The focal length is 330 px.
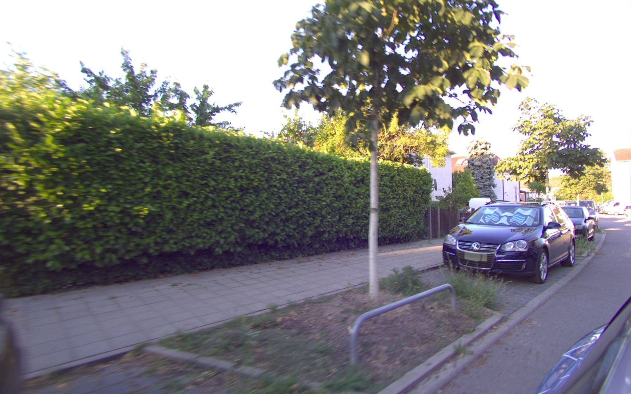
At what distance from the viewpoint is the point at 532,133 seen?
10.7 m

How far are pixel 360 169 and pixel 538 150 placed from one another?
22.5 feet

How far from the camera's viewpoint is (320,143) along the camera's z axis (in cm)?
1244

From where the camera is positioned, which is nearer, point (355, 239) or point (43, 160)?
point (43, 160)

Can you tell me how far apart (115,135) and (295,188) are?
3596 millimetres

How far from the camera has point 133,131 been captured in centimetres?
518

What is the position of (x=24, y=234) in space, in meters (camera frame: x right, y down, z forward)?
(-4.03, 0.55, 4.59)

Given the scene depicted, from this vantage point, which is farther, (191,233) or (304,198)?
(304,198)

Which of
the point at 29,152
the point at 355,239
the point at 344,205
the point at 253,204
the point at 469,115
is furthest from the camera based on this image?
the point at 355,239

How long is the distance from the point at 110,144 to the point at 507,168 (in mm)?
12020

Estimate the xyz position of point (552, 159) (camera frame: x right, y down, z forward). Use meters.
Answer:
(7.40, -0.99, 10.00)

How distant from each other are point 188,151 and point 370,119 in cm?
340

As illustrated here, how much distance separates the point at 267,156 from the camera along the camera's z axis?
22.1 ft

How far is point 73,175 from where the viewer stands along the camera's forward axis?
4.57 m

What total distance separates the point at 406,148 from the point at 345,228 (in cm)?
671

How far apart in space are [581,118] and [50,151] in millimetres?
13416

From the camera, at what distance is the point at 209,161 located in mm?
5866

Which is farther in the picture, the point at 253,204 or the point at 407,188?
the point at 407,188

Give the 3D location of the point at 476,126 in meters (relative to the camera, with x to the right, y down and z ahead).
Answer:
(2.13, -0.83, 4.21)

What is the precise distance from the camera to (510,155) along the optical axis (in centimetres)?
1118

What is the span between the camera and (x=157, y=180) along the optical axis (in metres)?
5.32

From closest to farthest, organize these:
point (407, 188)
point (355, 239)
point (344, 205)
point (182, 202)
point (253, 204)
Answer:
1. point (182, 202)
2. point (253, 204)
3. point (344, 205)
4. point (355, 239)
5. point (407, 188)

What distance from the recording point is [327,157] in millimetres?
8048
